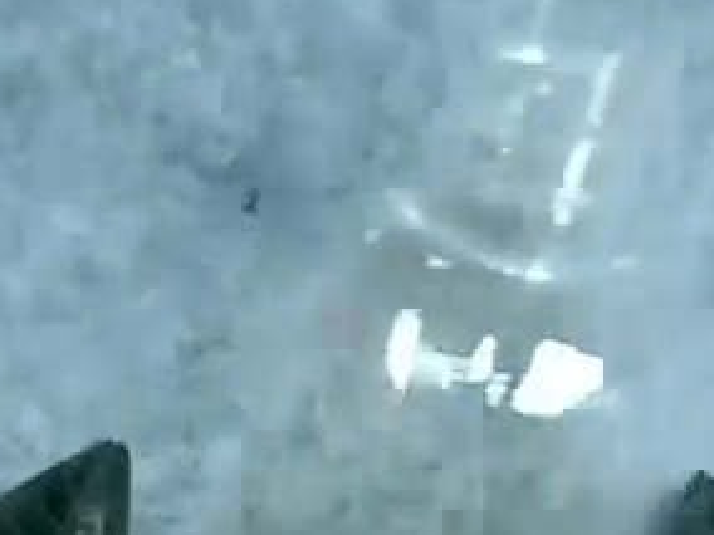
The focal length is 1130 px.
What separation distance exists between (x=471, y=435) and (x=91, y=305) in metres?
0.047

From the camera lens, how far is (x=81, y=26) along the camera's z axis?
11.2 cm

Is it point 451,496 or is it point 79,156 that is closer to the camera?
point 79,156

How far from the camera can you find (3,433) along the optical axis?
13.2 centimetres

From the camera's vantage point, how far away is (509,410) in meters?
0.133

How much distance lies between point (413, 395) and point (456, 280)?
15 millimetres

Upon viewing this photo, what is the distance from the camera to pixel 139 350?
0.128 meters

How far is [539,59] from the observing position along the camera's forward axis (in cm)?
11.6

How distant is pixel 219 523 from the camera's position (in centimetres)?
13.9

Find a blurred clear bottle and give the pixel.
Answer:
(466, 395)

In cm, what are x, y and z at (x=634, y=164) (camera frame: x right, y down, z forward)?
(2.8, -1.1, 12.1)

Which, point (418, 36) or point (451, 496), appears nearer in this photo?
point (418, 36)

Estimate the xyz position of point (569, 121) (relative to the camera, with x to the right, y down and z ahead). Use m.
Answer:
(0.021, -0.015, 0.119)

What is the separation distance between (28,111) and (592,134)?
2.29 inches

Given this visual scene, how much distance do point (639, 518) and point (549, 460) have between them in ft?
0.046

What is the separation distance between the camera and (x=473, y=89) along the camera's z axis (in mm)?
117

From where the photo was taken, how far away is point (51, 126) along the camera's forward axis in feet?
0.380
